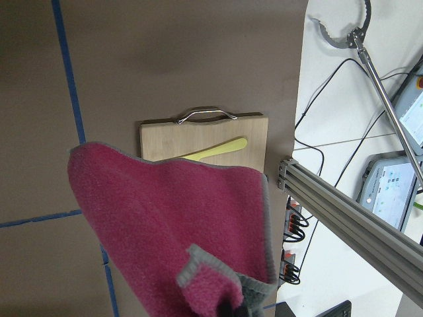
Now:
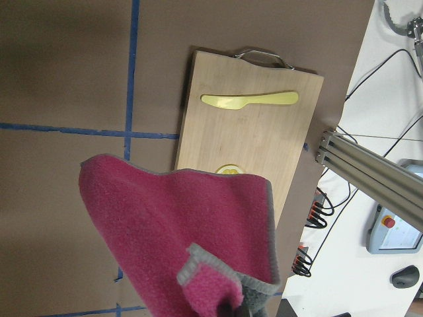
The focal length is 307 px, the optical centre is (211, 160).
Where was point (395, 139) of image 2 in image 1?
[359, 139]
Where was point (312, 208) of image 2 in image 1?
[289, 221]
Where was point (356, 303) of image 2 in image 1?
[354, 289]
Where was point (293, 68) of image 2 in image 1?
[236, 117]
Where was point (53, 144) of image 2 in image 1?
[28, 234]
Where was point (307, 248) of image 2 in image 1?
[294, 255]
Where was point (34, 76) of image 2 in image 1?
out of view
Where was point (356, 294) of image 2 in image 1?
[352, 281]
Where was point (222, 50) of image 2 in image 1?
[165, 118]
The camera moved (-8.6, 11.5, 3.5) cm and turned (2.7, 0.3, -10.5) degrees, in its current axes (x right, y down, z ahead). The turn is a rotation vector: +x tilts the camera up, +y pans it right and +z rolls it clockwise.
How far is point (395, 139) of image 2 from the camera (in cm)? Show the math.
Same point in image 1: (359, 139)
Lens distortion: small
Corrected for the turn = (359, 139) rotated by (-2.7, -0.3, 10.5) degrees = (357, 181)
Shift in y = 181 − 139 = 42 px
Pixels from centre = 181 − 160 = 21 px
Depth = (focal length × move down − pixels from centre × move ahead) / shift = (307 × 11.5 − 21 × 3.5) / 42 = (3530.5 − 73.5) / 42 = 3457 / 42 = 82.3 cm
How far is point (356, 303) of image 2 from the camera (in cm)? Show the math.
Same point in image 1: (354, 289)
Lens distortion: small
Corrected for the turn = (354, 289) rotated by (-2.7, -0.3, 10.5) degrees = (328, 331)
Shift in x = 328 − 356 = -28 px
Pixels from centre = 328 − 211 = 117 px
Depth = (focal length × move right − pixels from centre × move ahead) / shift = (307 × (-8.6) − 117 × 3.5) / (-28) = (-2640.2 − 409.5) / (-28) = -3049.7 / (-28) = 108.9 cm
